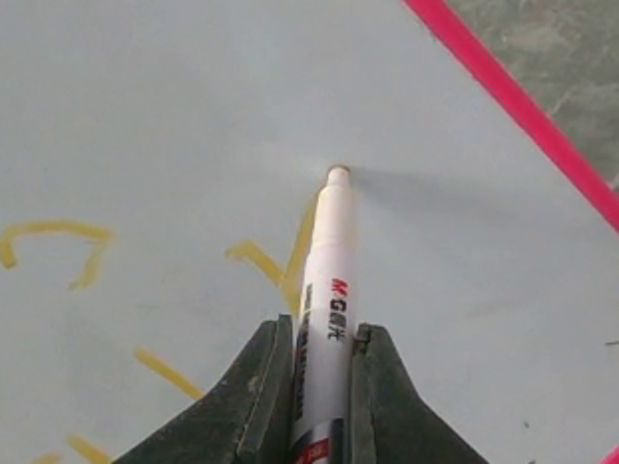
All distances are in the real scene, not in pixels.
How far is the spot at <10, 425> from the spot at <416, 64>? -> 118 millimeters
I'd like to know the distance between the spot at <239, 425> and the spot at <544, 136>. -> 118 millimeters
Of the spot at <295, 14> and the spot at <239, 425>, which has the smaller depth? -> The spot at <239, 425>
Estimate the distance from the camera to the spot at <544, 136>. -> 189 millimeters
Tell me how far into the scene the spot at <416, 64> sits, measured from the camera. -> 174 millimeters
